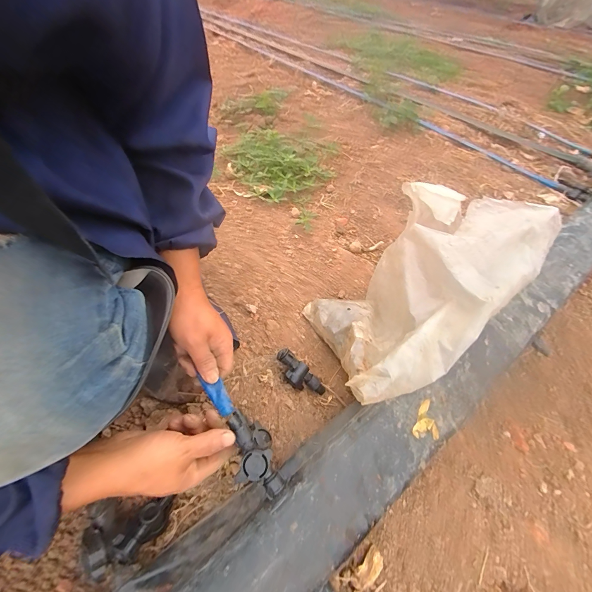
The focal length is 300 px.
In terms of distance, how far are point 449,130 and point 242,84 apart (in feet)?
3.125

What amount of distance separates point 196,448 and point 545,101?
6.999ft

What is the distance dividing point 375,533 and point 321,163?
961 millimetres

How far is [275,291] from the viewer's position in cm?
64.3

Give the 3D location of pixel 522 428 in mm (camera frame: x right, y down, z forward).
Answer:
(407, 238, 549)

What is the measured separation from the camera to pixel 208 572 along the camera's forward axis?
288 millimetres

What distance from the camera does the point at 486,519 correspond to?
428 mm

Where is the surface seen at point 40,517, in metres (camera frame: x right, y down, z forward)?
(-0.190, 0.165, 0.227)

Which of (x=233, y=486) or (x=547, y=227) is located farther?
(x=547, y=227)

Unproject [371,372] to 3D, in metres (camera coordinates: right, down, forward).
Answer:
(0.092, 0.093, 0.371)

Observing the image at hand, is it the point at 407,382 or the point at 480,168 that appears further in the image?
the point at 480,168

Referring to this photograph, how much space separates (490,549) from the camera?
1.341 feet

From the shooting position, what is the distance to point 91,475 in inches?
10.33

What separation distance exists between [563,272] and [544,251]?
0.105 meters

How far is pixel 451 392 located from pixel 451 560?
8.38 inches

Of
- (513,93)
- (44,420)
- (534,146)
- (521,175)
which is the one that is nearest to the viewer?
(44,420)

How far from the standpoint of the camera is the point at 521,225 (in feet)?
1.642

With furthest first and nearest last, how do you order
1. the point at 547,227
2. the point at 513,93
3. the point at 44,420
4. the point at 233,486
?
1. the point at 513,93
2. the point at 547,227
3. the point at 233,486
4. the point at 44,420

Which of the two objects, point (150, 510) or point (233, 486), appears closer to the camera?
point (150, 510)

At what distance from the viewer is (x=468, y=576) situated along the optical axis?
0.387 meters

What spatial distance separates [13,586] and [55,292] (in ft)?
1.374

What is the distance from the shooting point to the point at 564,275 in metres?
0.547

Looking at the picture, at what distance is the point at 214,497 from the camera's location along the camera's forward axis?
1.288 feet
